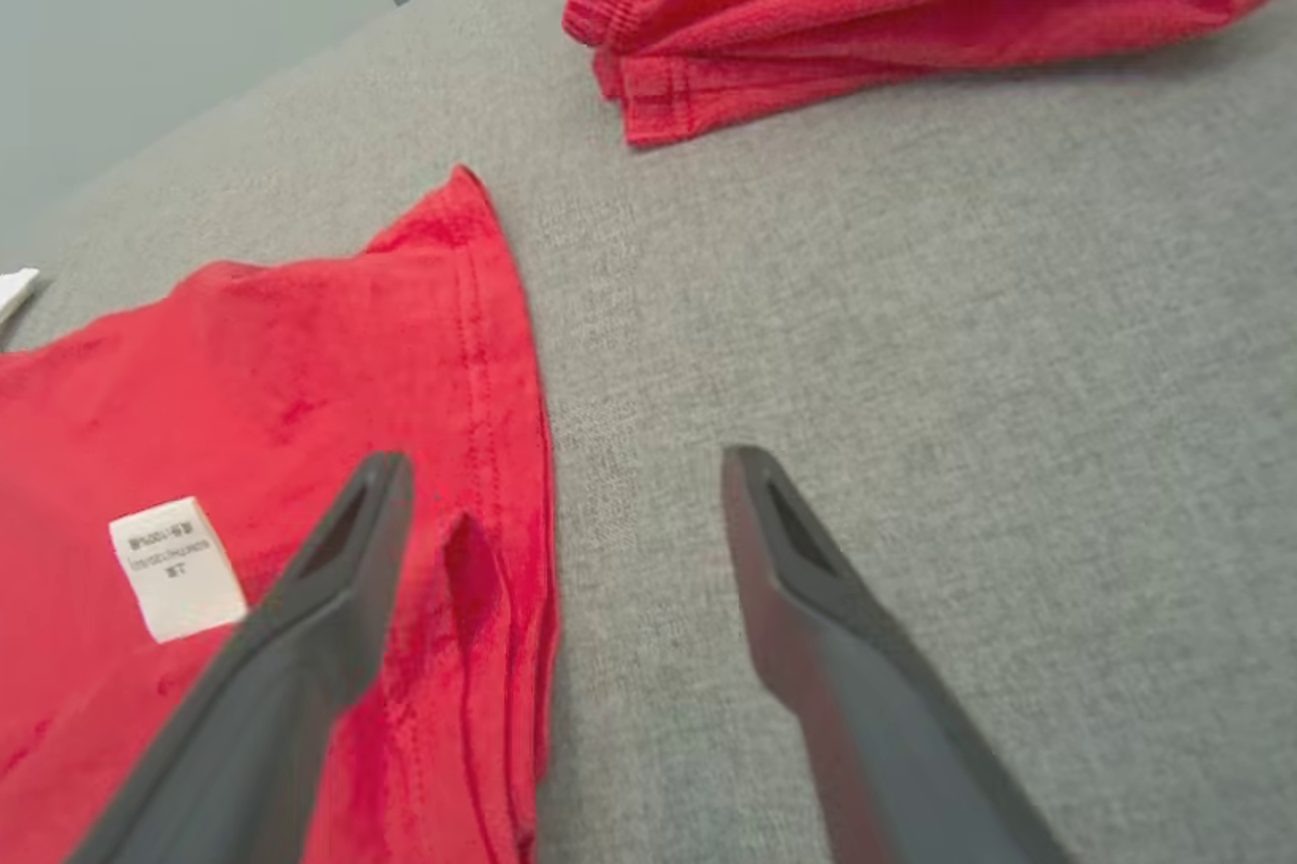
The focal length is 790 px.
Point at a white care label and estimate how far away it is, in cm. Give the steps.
Pixel: (165, 544)
Endpoints: (152, 508), (202, 628)
Size in the image = √((202 − 152)² + (628 − 508)²) = 130 px
Real size ≈ 3.1 cm
Distance from the camera = focal length × real size / size in the image = 790 × 3.1 / 130 = 18.8 cm
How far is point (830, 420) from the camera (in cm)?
15.8
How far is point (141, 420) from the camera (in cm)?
25.5
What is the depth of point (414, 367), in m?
0.208
